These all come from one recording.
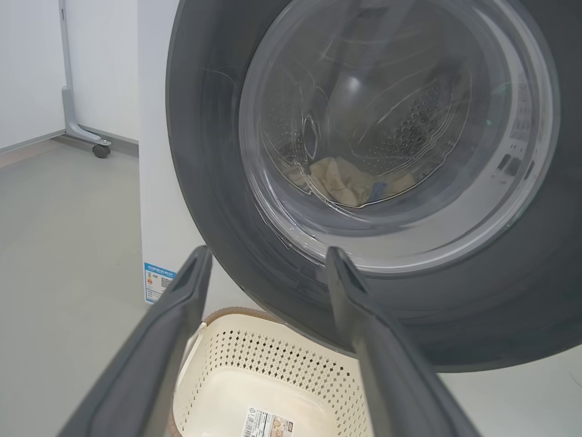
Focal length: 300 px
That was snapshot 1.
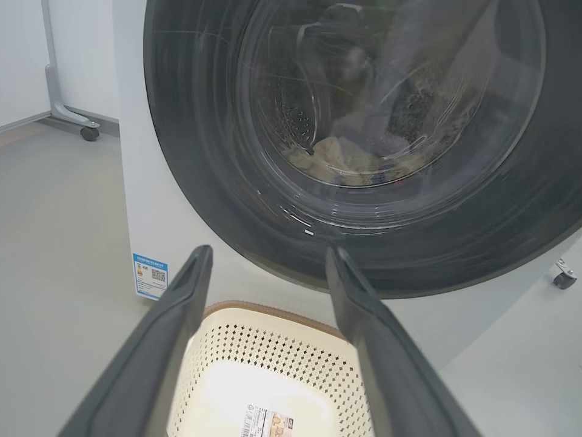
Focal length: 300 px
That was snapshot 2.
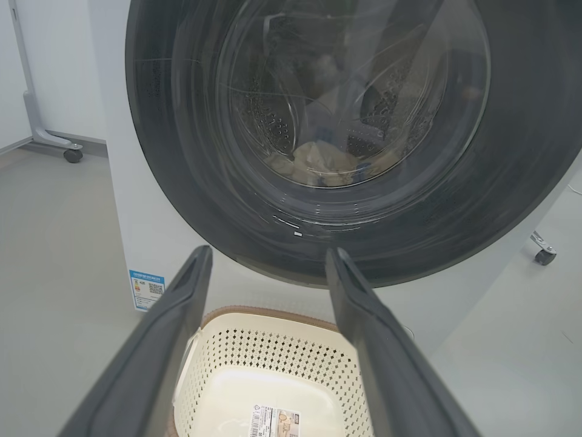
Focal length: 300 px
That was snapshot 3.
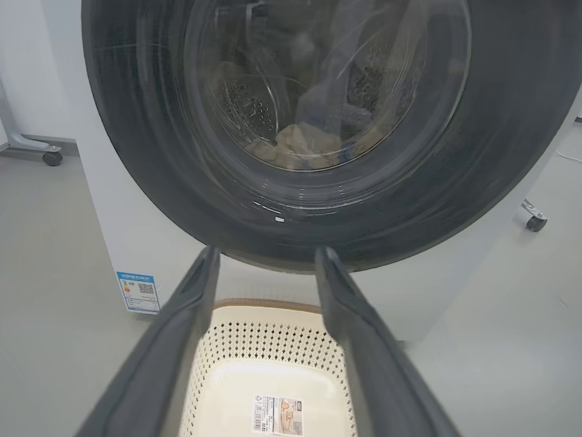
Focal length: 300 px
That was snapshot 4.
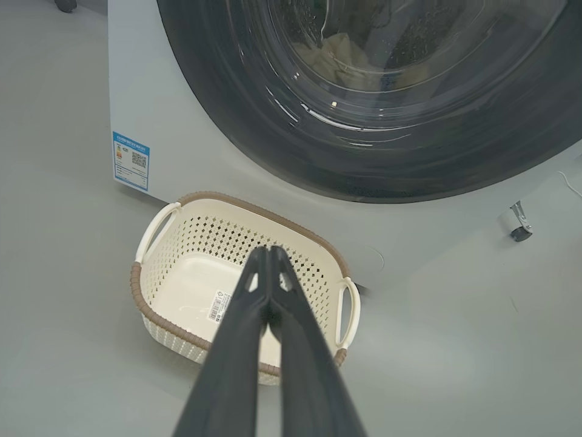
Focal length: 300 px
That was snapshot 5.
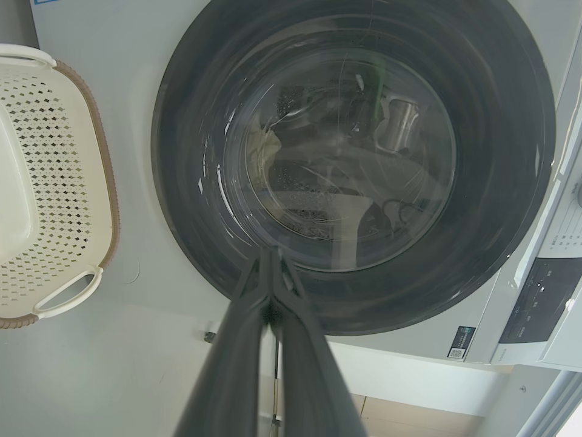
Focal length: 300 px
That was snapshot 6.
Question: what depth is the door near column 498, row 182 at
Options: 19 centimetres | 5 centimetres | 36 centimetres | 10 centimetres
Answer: 36 centimetres

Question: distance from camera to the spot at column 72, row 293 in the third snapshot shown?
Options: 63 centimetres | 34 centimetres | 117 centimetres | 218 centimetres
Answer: 63 centimetres

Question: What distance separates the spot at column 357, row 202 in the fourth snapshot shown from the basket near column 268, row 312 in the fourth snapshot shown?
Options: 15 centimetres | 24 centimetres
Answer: 24 centimetres

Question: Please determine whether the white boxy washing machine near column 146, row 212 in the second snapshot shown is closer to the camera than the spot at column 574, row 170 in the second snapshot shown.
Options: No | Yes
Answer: No

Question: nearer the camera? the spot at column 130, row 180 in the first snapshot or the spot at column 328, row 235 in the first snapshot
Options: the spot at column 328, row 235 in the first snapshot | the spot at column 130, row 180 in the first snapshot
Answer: the spot at column 328, row 235 in the first snapshot

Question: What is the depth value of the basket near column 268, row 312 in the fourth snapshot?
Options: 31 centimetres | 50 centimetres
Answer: 50 centimetres

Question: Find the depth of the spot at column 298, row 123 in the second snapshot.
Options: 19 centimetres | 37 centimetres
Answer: 37 centimetres

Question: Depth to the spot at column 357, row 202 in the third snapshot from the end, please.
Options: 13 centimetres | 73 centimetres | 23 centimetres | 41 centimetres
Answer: 41 centimetres

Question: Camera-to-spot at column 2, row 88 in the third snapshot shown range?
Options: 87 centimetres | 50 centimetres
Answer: 87 centimetres

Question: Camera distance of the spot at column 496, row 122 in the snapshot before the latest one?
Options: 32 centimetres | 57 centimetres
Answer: 32 centimetres

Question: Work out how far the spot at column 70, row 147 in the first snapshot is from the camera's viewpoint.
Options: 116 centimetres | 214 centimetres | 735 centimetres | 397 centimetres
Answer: 116 centimetres

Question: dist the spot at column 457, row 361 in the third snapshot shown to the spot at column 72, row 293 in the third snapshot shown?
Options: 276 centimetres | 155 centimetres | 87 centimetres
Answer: 87 centimetres

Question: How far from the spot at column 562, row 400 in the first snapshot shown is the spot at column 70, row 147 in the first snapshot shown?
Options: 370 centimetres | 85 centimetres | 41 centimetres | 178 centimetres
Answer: 178 centimetres

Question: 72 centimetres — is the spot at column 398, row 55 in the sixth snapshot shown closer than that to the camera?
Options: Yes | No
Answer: Yes

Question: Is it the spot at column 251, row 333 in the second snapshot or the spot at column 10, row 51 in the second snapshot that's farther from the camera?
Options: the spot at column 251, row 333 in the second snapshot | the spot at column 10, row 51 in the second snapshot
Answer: the spot at column 10, row 51 in the second snapshot

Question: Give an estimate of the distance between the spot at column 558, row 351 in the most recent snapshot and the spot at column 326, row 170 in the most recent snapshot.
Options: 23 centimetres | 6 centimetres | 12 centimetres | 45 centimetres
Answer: 45 centimetres

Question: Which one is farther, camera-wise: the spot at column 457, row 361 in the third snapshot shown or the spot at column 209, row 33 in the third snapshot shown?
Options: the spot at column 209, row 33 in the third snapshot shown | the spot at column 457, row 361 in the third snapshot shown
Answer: the spot at column 457, row 361 in the third snapshot shown

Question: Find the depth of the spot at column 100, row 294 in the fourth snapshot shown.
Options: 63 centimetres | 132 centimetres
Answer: 63 centimetres

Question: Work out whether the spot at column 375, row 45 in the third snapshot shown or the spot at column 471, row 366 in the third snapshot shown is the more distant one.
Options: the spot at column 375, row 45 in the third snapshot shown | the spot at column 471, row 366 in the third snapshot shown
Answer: the spot at column 471, row 366 in the third snapshot shown

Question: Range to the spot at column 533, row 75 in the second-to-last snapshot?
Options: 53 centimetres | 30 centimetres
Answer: 30 centimetres

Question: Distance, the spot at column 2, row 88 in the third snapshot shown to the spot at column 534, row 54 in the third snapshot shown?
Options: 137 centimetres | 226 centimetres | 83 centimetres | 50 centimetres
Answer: 137 centimetres

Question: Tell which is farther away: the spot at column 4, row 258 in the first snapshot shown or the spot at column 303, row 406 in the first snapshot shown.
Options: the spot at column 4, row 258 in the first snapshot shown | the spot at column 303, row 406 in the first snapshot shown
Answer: the spot at column 4, row 258 in the first snapshot shown

